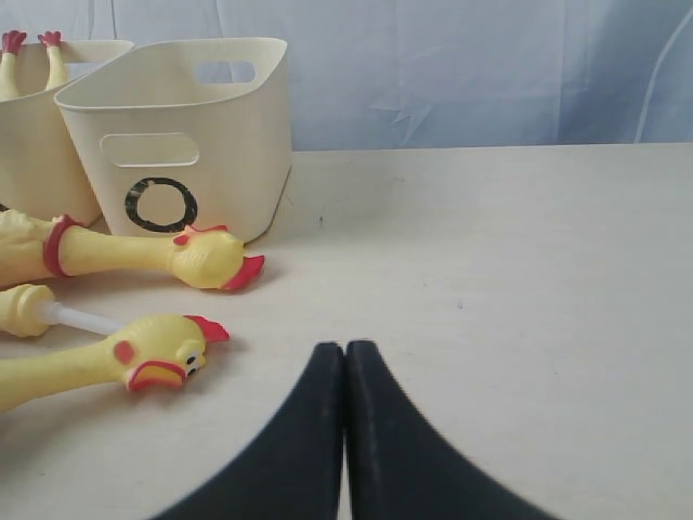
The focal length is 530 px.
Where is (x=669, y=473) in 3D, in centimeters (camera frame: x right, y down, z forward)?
(17.5, 12.7, 28.9)

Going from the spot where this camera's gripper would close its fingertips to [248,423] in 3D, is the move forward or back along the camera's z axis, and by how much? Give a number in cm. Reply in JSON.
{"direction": "forward", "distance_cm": 21.5}

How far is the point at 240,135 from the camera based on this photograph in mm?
448

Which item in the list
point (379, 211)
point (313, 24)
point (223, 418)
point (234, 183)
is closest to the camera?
point (223, 418)

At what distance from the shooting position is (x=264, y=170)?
1.635 ft

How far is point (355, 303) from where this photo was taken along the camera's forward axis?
427 mm

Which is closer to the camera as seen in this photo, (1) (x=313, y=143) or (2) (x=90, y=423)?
(2) (x=90, y=423)

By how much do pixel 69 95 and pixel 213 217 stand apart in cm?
16.4

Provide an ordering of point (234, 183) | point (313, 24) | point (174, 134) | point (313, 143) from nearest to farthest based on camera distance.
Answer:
point (174, 134), point (234, 183), point (313, 24), point (313, 143)

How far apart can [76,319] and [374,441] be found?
1.309 feet

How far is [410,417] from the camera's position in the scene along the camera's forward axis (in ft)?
0.28

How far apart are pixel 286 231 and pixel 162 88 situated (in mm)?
255

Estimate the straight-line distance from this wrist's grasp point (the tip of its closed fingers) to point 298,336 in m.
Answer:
0.28

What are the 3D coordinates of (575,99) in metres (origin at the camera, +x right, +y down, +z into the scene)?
(0.322, -0.194, 0.753)

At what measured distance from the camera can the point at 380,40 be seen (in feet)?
2.44

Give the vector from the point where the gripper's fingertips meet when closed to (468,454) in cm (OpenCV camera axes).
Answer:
(7.1, 9.2, 18.7)

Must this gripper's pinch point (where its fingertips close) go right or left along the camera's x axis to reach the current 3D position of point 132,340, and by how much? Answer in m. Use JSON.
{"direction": "left", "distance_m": 0.134}

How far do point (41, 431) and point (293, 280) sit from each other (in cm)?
20.8

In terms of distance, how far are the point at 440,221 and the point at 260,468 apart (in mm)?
473

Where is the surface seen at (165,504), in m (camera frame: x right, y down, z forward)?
(-0.098, 0.145, 0.293)

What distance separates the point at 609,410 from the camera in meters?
0.33

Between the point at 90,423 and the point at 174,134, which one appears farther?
the point at 174,134

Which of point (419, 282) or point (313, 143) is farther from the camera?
point (313, 143)

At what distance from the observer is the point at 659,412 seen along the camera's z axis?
323 mm

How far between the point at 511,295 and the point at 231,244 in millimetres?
232

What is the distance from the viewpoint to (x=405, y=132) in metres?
0.81

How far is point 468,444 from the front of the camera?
1.024 feet
